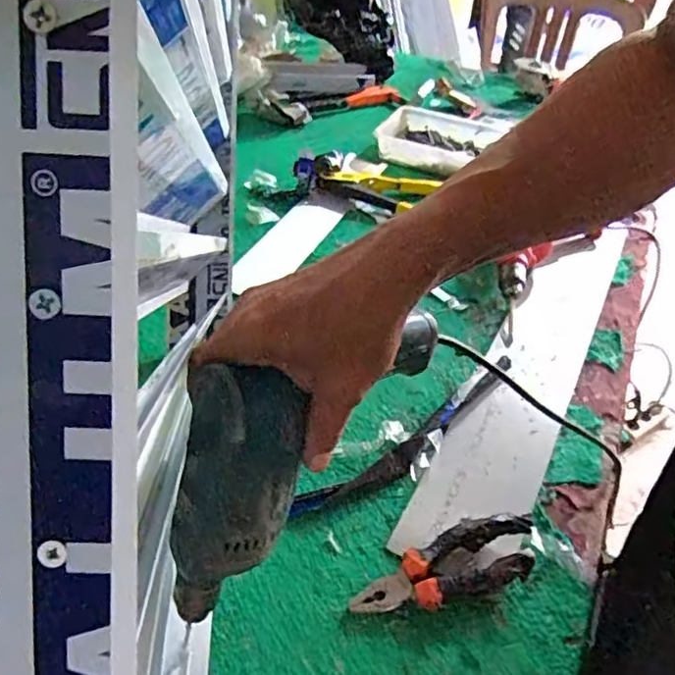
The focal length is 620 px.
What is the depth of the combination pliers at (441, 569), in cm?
52.8
